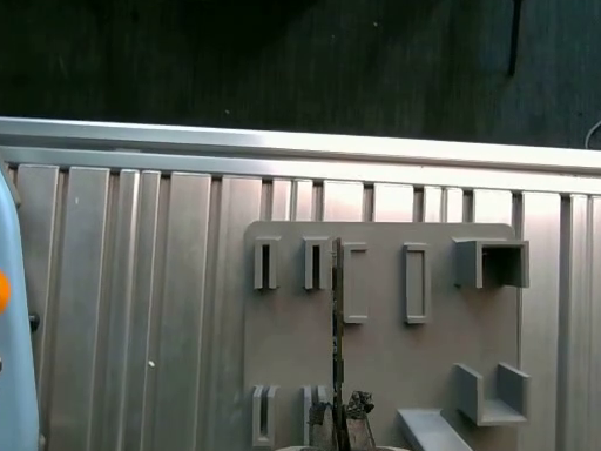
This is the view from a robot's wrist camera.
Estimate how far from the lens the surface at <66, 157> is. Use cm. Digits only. 36.0
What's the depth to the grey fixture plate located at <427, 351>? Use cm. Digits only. 35.0
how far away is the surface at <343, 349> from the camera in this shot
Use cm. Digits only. 34.9
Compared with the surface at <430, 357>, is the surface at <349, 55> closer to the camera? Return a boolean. False
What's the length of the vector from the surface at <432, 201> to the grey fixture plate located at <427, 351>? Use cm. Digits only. 11.5
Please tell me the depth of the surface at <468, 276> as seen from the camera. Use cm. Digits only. 33.0
